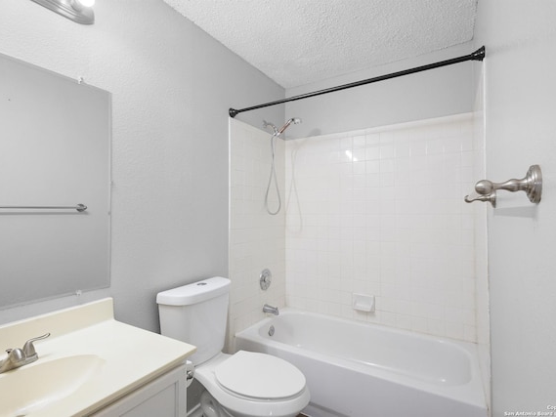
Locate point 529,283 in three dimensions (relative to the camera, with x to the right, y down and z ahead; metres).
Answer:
(0.54, 0.16, 0.61)

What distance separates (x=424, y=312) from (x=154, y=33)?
2.48 m

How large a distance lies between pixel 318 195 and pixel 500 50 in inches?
65.4

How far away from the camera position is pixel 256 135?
228 cm

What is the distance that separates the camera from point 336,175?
95.3 inches

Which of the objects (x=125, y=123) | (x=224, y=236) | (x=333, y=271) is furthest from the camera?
(x=333, y=271)

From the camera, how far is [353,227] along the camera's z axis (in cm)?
234

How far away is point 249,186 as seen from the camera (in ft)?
7.24

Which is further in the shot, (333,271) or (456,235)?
(333,271)

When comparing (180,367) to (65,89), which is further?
(65,89)

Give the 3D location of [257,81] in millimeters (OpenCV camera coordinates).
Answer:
(-169, -1042, 2311)

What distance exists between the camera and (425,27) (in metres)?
1.81

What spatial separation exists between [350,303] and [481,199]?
1633 mm

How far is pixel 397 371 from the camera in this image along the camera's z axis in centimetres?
201

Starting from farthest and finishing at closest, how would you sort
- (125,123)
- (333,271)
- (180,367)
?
(333,271) > (125,123) > (180,367)

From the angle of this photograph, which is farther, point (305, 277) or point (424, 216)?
point (305, 277)

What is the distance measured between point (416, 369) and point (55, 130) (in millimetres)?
2505

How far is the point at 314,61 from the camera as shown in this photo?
7.17 ft

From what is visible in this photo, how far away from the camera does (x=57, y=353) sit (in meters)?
0.97

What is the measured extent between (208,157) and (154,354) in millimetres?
1218

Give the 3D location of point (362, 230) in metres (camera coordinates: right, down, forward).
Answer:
(0.68, 0.18, 2.30)

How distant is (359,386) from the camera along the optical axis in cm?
156

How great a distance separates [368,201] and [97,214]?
1.85m
